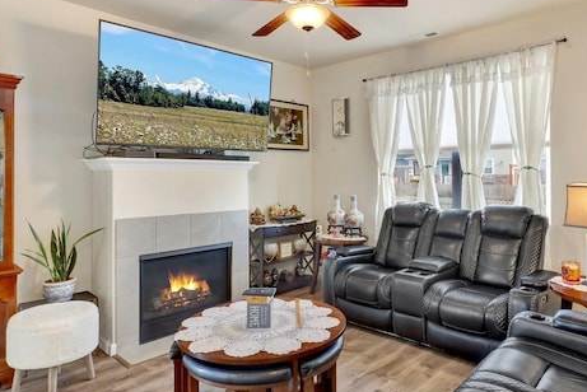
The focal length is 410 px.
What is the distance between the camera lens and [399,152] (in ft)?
15.0

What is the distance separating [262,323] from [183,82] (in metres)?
2.28

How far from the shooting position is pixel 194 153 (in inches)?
150

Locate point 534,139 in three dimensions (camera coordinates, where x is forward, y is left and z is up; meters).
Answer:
(3.36, -2.11, 0.50)

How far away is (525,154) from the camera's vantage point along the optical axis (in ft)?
11.2

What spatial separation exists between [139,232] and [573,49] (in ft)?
12.7

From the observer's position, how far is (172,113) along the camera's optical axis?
3522 mm

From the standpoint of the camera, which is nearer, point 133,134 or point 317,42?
point 133,134

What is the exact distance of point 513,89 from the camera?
348cm

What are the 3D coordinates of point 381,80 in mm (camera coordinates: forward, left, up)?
(4542, -1002, 1296)

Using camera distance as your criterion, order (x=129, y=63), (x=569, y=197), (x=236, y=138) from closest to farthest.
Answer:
(x=569, y=197) < (x=129, y=63) < (x=236, y=138)

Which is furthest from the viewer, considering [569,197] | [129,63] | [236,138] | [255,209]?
[255,209]

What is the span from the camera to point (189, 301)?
3.70 m

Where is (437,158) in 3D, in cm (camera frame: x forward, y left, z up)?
(415, -152, 39)

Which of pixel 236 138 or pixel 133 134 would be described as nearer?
pixel 133 134

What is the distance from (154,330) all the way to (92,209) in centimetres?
115

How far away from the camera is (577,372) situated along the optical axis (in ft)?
5.35

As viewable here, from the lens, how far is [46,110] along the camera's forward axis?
3453 millimetres

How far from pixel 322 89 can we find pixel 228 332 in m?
3.86

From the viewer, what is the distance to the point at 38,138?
3413mm

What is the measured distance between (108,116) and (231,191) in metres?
1.19

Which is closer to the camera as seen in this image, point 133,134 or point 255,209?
point 133,134

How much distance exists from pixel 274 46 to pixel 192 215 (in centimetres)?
209
